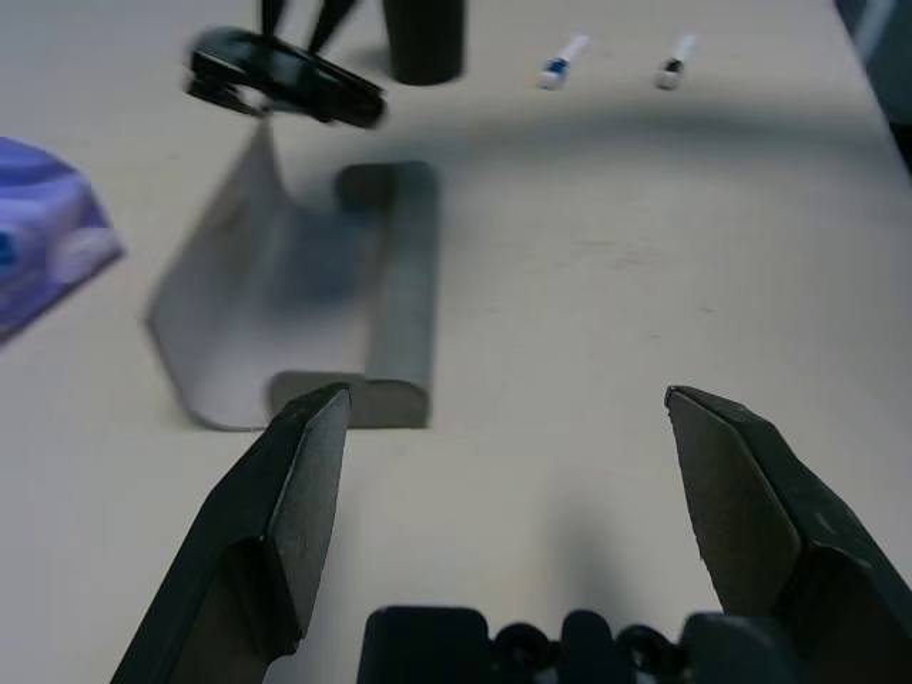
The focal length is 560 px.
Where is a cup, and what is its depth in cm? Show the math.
Location: (423, 36)
Edge pixels: (389, 43), (463, 43)
Size in the image = 463 - 389 = 74 px
True size ≈ 5.5 cm
Depth = focal length * true size / size in the image = 560 * 5.5 / 74 = 41.6 cm
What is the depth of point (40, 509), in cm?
17.8
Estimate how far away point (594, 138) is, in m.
0.350
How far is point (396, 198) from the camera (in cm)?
25.9
